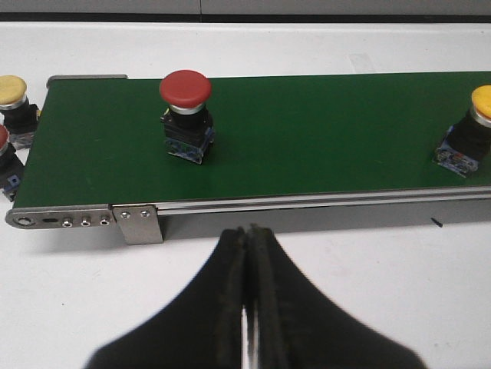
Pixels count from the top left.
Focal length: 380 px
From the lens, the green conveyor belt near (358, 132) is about 36 cm away.
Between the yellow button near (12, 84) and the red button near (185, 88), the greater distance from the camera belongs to the yellow button.
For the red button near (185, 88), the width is 4 cm.
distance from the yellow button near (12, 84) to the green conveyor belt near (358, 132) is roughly 34 cm
